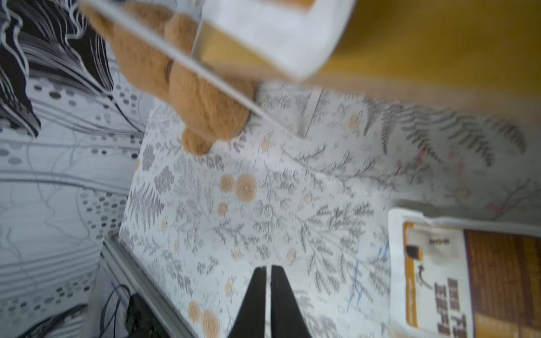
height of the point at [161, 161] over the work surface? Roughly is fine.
0 millimetres
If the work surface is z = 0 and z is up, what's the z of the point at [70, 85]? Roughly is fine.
128 millimetres
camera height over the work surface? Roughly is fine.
222 millimetres
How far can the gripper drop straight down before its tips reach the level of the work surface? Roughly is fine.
136 millimetres
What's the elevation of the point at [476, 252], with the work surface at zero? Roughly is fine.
24 millimetres
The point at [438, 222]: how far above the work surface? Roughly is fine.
16 millimetres
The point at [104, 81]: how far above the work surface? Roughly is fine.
77 millimetres
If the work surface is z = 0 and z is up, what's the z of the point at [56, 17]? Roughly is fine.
167 millimetres
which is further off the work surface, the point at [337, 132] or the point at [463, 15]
the point at [463, 15]
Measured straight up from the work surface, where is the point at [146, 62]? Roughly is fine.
110 millimetres
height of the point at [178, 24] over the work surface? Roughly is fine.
120 millimetres
